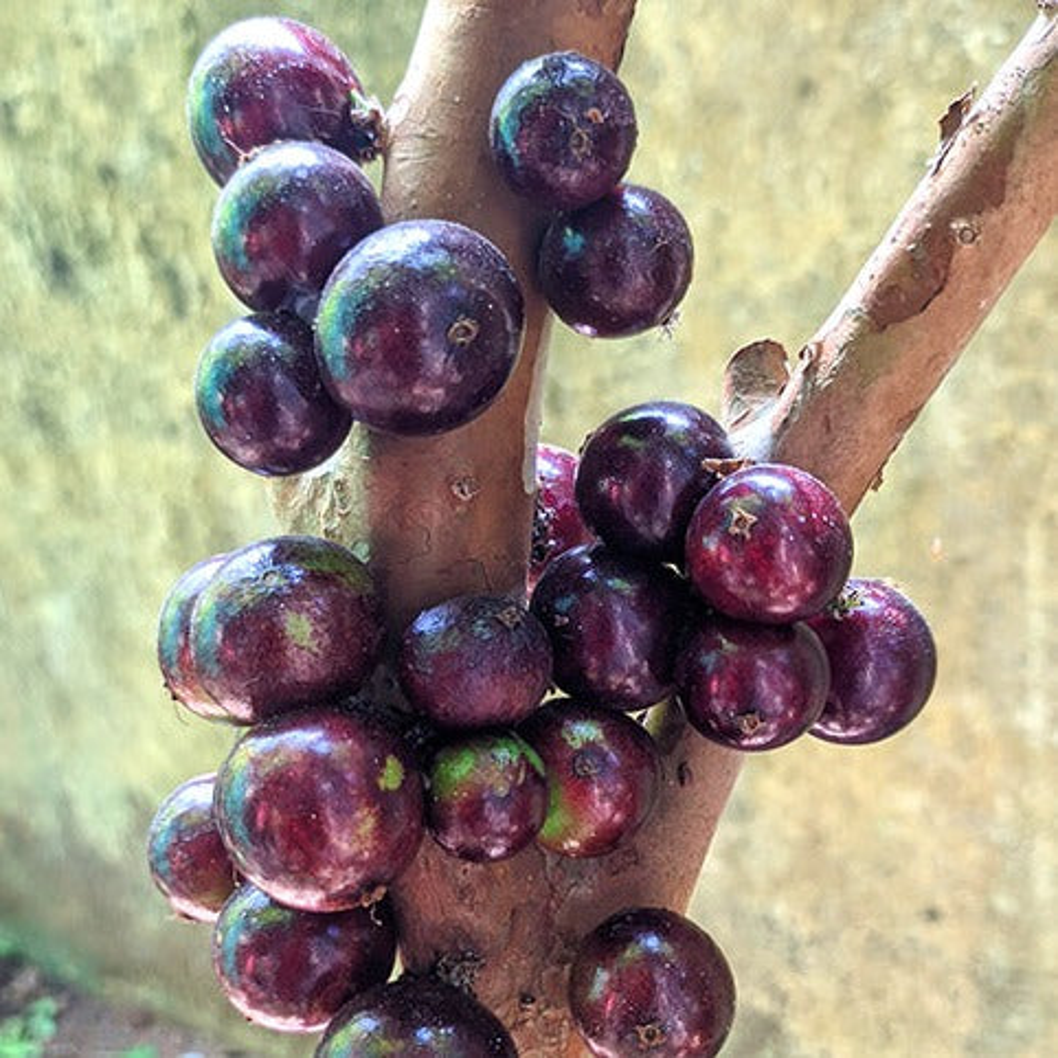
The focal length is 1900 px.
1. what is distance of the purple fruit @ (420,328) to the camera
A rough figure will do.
23 cm or so.
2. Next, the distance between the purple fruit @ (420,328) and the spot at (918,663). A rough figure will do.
Just about 9 cm.
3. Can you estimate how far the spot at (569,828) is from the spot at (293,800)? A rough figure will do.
Just about 4 cm.
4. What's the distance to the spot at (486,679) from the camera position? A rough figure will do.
24 cm or so.
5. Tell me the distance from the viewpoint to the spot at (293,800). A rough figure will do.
It's 23 cm away.
